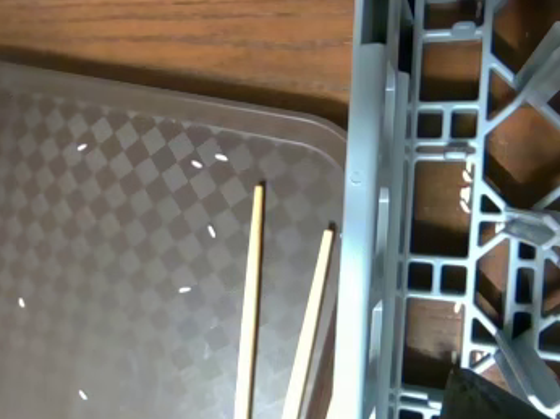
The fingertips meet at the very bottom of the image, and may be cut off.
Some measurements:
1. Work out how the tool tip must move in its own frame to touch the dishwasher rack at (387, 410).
Right by 6.6 centimeters, down by 8.0 centimeters, forward by 8.5 centimeters
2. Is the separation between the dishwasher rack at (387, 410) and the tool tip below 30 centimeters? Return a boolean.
True
